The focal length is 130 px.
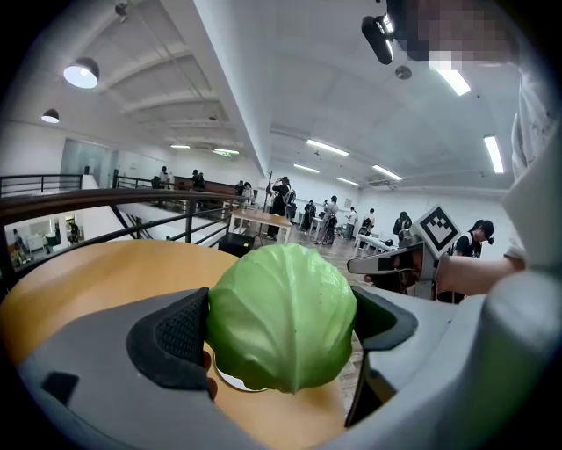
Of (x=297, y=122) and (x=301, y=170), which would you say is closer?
(x=297, y=122)

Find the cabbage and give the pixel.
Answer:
[282,315]

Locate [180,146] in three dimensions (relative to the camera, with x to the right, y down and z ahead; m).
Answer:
(-5.107, -3.926, 5.123)

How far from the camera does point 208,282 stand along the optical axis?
406 mm

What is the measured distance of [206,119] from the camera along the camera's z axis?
3.539 meters

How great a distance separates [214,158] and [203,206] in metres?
3.429

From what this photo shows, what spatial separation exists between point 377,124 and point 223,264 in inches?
165.22

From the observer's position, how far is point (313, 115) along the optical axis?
2.952m

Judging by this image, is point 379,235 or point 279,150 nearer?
point 379,235

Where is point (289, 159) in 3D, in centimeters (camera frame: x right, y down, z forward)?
(35.0, -307.1, 589.8)

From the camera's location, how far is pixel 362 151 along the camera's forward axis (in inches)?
153.67

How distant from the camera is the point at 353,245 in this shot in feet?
16.990

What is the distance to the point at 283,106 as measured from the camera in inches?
113.00

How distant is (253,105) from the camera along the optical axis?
5.783 ft

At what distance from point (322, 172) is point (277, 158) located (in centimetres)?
225.9

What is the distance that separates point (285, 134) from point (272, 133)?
18.07 inches

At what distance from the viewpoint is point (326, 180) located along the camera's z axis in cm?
610.2

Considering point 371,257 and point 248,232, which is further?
point 248,232
